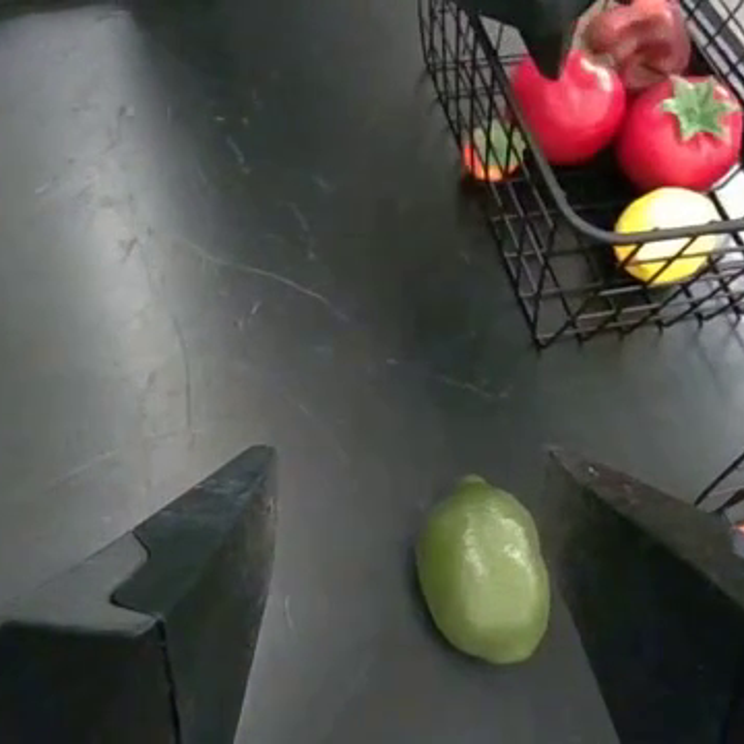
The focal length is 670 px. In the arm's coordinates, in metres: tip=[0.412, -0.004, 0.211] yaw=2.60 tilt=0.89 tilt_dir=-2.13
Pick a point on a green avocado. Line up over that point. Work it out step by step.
Green avocado: at (484, 569)
Going straight down, the gripper lands at: (372, 654)
Error right in the picture ≈ 0.044 m
Error up in the picture ≈ 0.026 m
Picture right, in the arm's axes = (cos(yaw), sin(yaw)) = (cos(2.60), sin(2.60)) = (-0.857, 0.516)
Picture up, in the arm's axes = (-sin(yaw), cos(yaw)) = (-0.516, -0.857)
Move = error right × picture right + error up × picture up = 0.044 × (-0.857, 0.516) + 0.026 × (-0.516, -0.857) = (-0.051, 0.000) m
Goal = tip + move = (0.412, -0.004) + (-0.051, 0.000) = (0.361, -0.004) m
Distance to move = √((-0.051)² + 0.000²) = 0.051 m
Lined up already (within 0.02 m)? 0.051 ≥ 0.02, so no
